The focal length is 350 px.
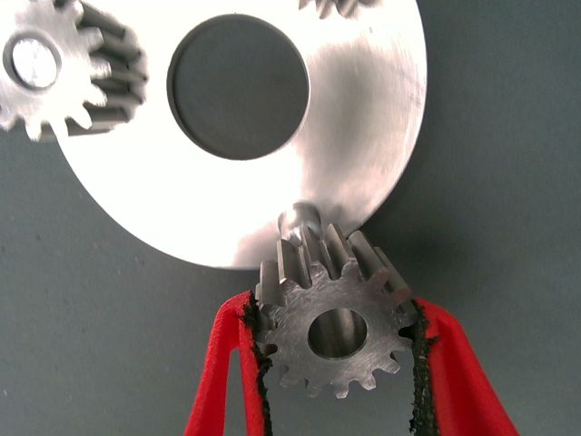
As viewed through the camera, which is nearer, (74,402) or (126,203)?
(126,203)

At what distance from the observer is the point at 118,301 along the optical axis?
15.0 cm

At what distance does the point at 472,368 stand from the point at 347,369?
3.2cm

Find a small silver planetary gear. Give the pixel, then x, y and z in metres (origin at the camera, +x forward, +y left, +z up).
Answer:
(335, 335), at (0.093, -0.010, -0.030)

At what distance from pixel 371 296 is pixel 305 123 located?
0.232 ft

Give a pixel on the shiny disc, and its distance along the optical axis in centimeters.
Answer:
(363, 119), 12.9 centimeters

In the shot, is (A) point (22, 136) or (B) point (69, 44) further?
(A) point (22, 136)

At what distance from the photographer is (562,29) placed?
12.9cm

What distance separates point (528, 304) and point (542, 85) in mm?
95

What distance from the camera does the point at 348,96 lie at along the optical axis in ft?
0.415

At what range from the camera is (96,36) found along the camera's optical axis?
3.64 inches

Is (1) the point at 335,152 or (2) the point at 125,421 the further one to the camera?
(2) the point at 125,421

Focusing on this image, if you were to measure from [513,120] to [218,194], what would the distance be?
0.388ft

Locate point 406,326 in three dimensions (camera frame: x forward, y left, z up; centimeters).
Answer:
(8.8, -2.7, -2.6)

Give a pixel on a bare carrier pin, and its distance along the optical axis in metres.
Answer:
(299, 219), 0.126 metres

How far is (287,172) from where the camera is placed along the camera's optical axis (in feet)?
0.434

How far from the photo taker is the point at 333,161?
5.21 inches

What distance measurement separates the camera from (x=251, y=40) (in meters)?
0.124

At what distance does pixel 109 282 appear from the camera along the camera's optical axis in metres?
0.147

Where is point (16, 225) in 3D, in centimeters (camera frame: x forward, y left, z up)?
(13.8, 11.1, -0.2)
